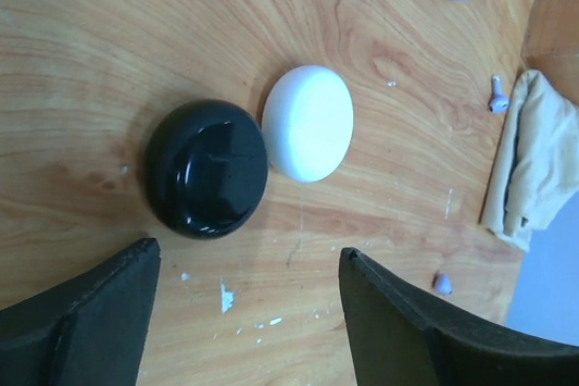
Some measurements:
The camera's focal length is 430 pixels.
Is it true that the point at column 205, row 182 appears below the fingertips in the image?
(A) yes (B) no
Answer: (B)
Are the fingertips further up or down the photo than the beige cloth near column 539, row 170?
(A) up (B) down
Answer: (B)
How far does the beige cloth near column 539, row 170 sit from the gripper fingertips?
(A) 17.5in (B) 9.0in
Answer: (A)
